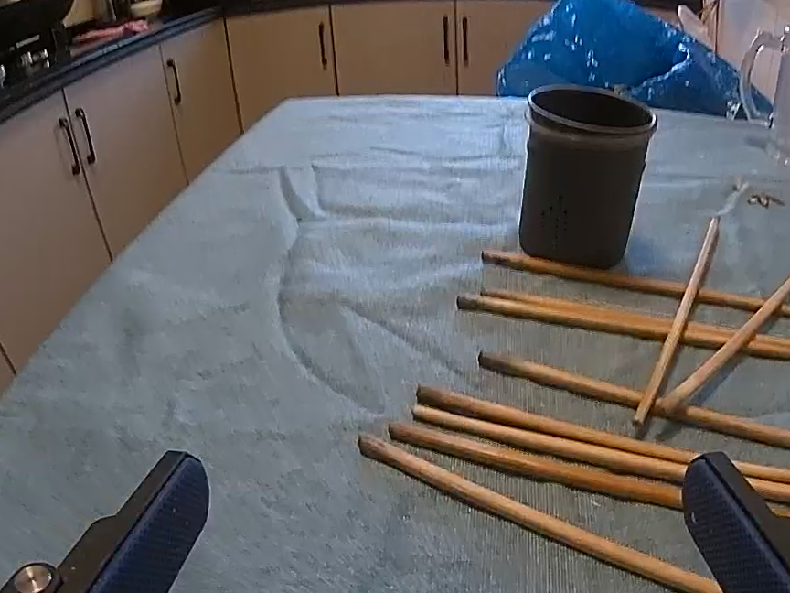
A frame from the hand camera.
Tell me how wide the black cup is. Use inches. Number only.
2.8

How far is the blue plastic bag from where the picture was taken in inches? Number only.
33.7

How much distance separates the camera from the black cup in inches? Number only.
11.9

